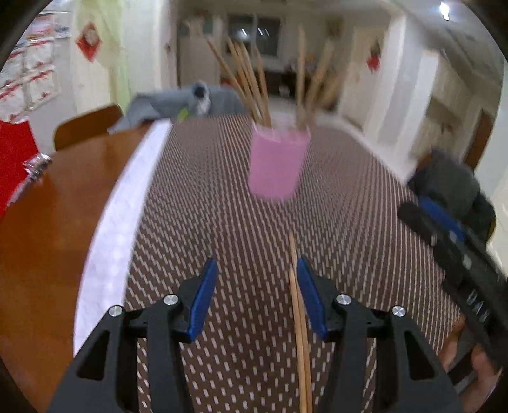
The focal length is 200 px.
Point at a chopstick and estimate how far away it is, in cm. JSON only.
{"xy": [298, 310], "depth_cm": 18.3}
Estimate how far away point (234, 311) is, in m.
0.180
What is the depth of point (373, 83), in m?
2.198
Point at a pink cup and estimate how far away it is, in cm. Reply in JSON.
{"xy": [277, 152], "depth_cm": 23.2}
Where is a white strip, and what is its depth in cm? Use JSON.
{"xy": [103, 286], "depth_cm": 16.9}
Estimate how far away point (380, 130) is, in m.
2.307
